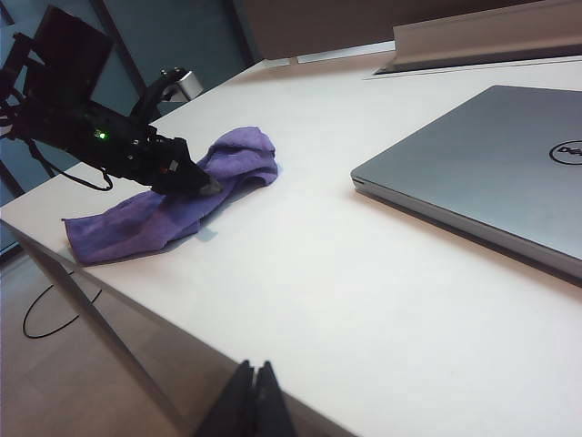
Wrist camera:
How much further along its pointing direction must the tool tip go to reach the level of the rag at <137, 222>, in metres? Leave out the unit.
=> 0.358
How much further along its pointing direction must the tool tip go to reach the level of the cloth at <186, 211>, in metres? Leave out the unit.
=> 0.336
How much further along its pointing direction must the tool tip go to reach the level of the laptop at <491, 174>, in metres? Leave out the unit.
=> 0.255
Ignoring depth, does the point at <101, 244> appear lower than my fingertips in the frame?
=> no
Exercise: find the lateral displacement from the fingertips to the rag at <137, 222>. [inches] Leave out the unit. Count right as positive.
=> -7.5
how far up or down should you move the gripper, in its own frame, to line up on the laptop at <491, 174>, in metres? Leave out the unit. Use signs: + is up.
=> -0.069
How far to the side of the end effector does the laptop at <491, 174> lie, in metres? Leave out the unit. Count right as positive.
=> 0.166
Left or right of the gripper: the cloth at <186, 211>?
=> left
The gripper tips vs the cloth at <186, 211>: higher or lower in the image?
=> lower
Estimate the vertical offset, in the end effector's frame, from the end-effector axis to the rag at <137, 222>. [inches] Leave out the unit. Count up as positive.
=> -7.3
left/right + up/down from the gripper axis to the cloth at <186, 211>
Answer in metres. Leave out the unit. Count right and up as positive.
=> [-0.121, -0.157]
